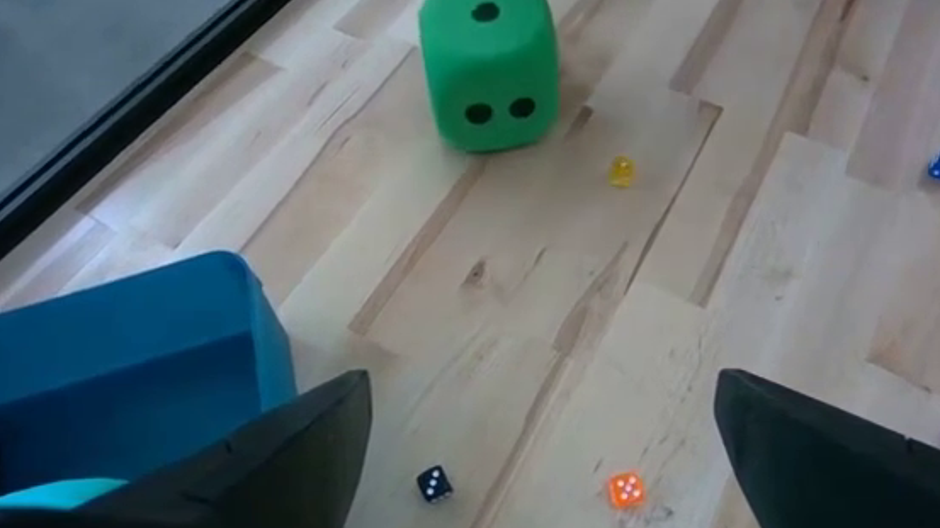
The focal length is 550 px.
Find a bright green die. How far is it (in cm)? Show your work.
Location: (486, 19)
Edge pixels: (425, 68), (556, 64)
Apparent size = √((556 - 425)² + (68 - 64)²) = 131 px
Physical size ≈ 7.7 cm
Distance = focal length × physical size / apparent size = 550 × 7.7 / 131 = 32.3 cm
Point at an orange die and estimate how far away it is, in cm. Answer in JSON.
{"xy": [626, 484], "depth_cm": 26.7}
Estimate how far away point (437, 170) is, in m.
0.37
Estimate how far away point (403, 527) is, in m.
0.27
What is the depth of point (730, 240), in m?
0.34
